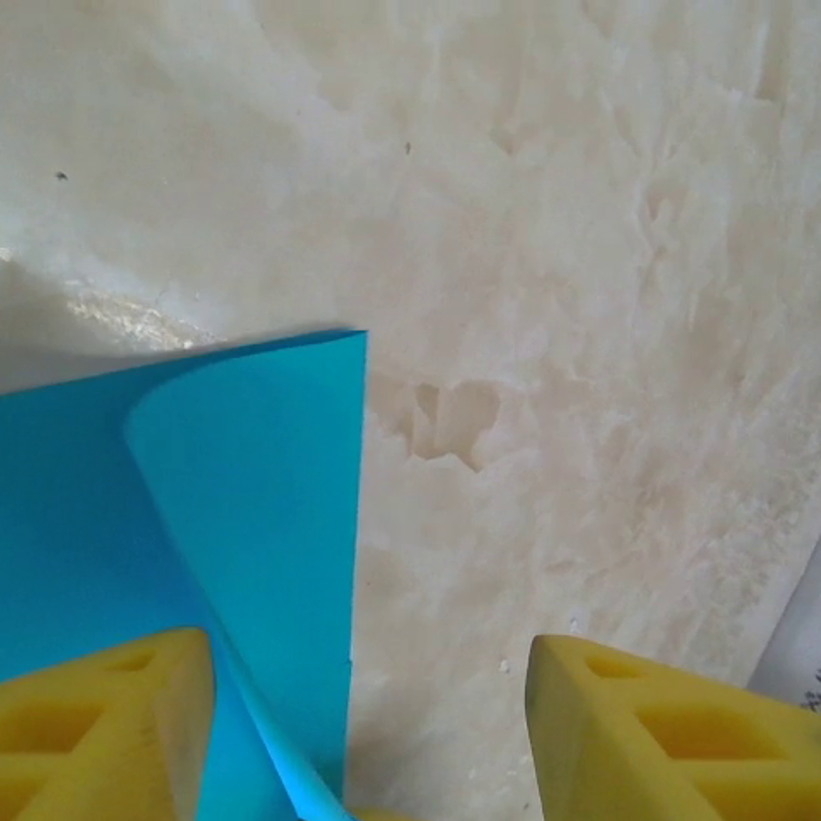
To get my fingers lined up with the paper @ <257, 500>, which way and how far do I move sideways?
Left: 0.026 m.
how far ahead along the gripper direction is the paper @ <257, 500>
~0.063 m.
